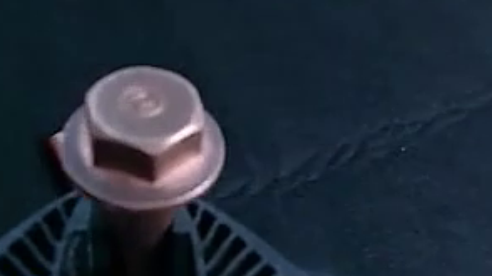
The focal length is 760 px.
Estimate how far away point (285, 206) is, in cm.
37.3
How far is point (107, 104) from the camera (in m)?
0.102
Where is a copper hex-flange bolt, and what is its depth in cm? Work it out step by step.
Position in the image: (138, 136)
Endpoints: (89, 91), (196, 197)
Apparent size = sqrt((196 - 89)^2 + (197 - 91)^2) = 151 px
Physical size ≈ 2.0 cm
Depth = focal length * physical size / apparent size = 760 * 2.0 / 151 = 10.1 cm
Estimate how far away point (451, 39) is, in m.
0.502
